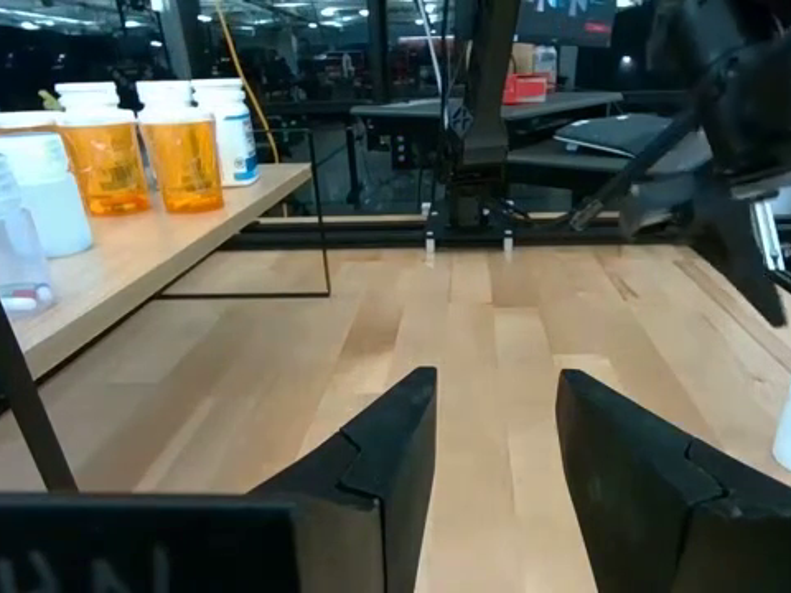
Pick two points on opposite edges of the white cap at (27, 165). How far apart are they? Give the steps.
True size ≈ 2.4 cm
Edge pixels: (24, 134), (30, 183)
Size in the image = √((30 - 24)² + (183 - 134)²) = 49 px
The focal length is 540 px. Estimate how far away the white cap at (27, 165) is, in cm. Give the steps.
Depth = focal length × true size / size in the image = 540 × 2.4 / 49 = 26.4 cm
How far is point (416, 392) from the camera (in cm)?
9.1
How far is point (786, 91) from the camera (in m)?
0.28
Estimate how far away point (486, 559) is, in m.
0.28
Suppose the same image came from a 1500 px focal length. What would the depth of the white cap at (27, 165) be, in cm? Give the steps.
Depth = focal length × true size / size in the image = 1500 × 2.4 / 49 = 73.5 cm
